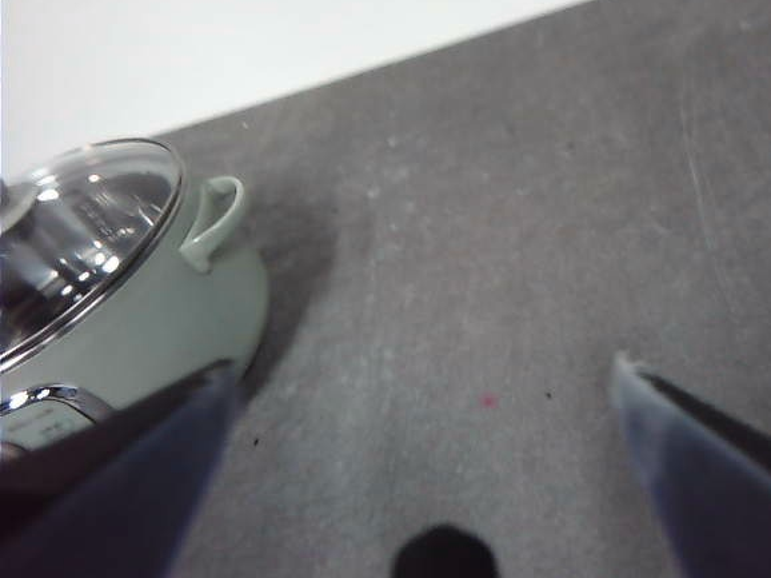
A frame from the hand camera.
In an image editor, if I drag the gripper horizontally until it overlaps the lid at pixel (82, 215), which direction, right or left, do I drag?
Answer: left
Is the gripper's left side, from the camera's view, the side facing the lid at pixel (82, 215)?
Answer: yes
